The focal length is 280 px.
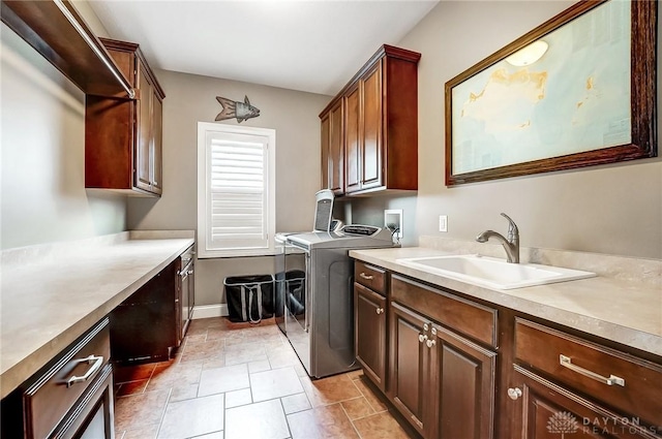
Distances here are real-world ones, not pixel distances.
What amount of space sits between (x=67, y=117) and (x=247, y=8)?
1.47 meters

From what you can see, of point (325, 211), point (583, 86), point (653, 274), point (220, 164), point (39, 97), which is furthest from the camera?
point (220, 164)

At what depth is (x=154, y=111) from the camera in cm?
271

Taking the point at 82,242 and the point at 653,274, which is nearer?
the point at 653,274

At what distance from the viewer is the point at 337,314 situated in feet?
6.77

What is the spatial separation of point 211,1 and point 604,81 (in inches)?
95.2

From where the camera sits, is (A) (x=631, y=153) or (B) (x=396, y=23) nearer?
(A) (x=631, y=153)

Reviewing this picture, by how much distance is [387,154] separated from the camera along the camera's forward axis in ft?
7.14

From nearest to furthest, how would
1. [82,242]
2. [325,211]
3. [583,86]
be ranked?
[583,86]
[82,242]
[325,211]

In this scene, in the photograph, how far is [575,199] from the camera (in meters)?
1.26

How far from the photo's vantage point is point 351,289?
2.08 meters

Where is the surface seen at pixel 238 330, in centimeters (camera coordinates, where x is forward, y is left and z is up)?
(289, 94, -113)

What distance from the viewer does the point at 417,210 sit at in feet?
7.54

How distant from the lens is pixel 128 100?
2.17 m

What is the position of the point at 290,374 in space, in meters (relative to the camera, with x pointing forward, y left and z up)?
(2.07, 0.30, -1.13)

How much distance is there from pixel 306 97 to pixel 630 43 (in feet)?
9.94

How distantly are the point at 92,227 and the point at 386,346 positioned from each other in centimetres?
233

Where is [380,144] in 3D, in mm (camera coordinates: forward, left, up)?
(2195, -380, 583)

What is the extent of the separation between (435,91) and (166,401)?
2764mm

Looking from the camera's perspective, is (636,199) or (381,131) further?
(381,131)

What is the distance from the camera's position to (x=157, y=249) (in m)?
2.14

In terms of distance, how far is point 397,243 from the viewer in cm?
245

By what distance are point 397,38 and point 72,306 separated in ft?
9.33
